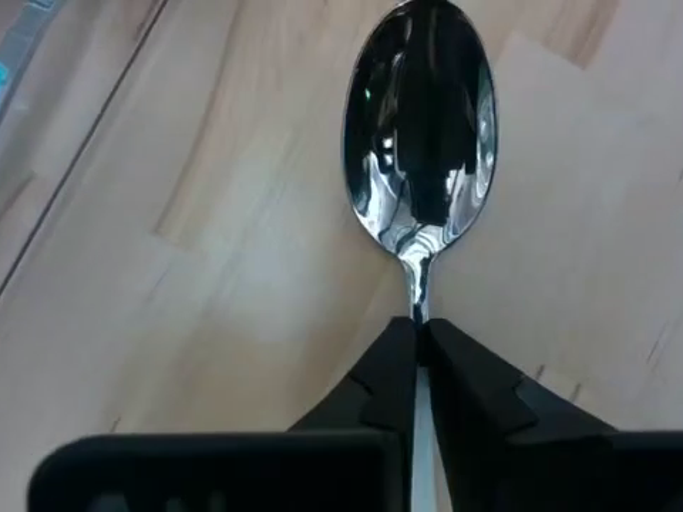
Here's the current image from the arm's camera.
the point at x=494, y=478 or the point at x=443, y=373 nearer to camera point at x=494, y=478
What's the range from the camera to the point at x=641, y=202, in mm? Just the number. 85
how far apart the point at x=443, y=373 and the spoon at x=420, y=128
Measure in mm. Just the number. 45
